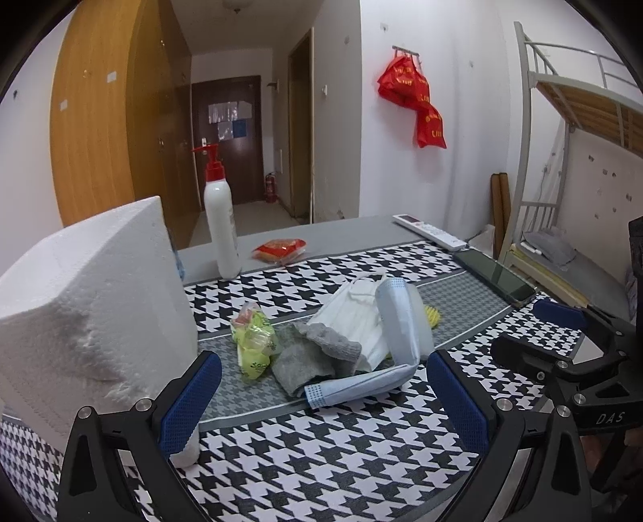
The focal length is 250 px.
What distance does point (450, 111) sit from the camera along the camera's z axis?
125.0cm

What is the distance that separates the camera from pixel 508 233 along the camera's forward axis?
110.0cm

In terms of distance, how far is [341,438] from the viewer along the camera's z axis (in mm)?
164

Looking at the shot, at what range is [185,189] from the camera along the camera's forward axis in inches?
93.86

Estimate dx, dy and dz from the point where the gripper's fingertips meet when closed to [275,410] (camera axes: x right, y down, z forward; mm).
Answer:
(-41, 76, 55)

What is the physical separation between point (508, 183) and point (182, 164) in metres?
3.407

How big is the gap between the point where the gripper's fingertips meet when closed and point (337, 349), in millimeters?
53

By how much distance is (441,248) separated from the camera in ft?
1.484

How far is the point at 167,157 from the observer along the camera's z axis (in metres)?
1.636

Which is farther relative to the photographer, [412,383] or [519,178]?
[519,178]

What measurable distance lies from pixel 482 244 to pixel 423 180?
0.810 meters

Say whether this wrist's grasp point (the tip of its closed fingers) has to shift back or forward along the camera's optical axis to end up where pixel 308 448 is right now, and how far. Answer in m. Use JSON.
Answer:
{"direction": "forward", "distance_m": 0.026}

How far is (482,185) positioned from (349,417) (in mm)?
2207

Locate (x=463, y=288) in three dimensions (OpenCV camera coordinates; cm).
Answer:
(21.1, 1.4, 33.2)

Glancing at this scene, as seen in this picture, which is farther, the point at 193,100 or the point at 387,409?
the point at 193,100

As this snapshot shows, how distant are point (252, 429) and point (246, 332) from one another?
86 mm

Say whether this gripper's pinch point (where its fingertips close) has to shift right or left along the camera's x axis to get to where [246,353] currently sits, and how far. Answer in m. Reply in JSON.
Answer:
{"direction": "left", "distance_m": 0.067}

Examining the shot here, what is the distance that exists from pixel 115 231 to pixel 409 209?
1662 millimetres

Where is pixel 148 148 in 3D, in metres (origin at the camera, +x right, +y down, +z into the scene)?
(-1.155, -0.867, 1.157)

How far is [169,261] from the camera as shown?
0.640ft

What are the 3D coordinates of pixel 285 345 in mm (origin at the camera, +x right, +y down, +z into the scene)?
(-36, 62, 225)

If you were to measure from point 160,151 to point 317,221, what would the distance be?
1492 mm

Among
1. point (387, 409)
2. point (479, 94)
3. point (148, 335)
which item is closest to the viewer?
point (148, 335)

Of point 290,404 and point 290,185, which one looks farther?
point 290,185

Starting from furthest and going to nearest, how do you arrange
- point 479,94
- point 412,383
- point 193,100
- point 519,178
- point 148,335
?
point 193,100
point 479,94
point 519,178
point 412,383
point 148,335

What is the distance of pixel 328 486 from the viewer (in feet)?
0.422

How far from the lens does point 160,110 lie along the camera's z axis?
4.307 feet
